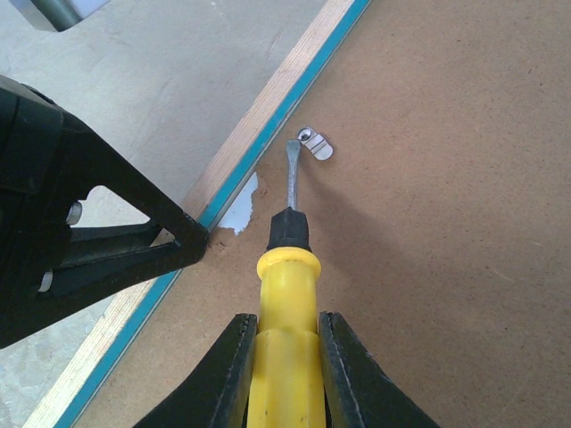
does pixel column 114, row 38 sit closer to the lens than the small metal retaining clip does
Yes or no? No
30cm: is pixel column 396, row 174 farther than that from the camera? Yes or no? No
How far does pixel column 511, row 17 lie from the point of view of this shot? 14.7cm
